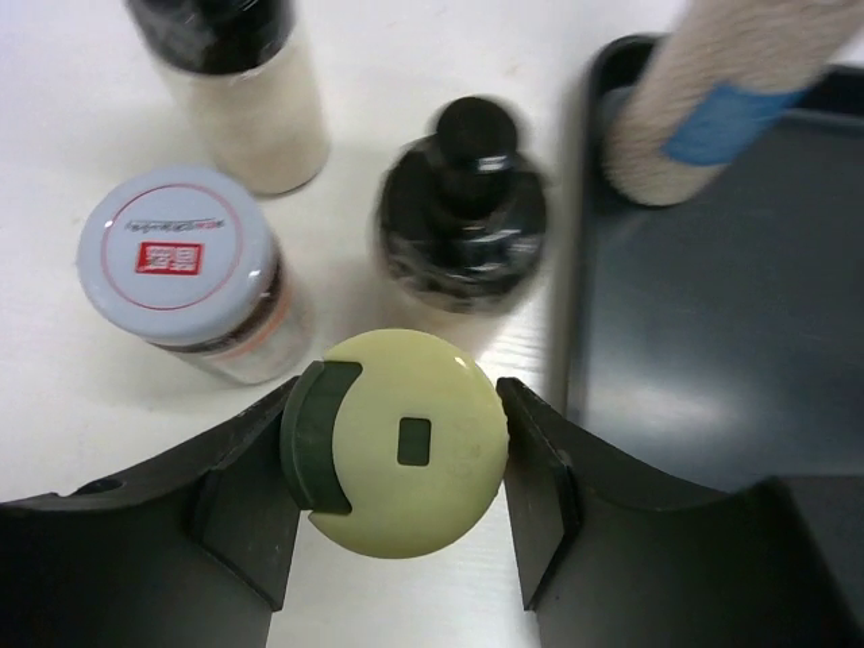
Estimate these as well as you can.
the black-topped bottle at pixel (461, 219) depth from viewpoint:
0.15 metres
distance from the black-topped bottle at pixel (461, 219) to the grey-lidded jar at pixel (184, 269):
0.09 metres
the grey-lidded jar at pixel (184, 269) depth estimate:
0.17 metres
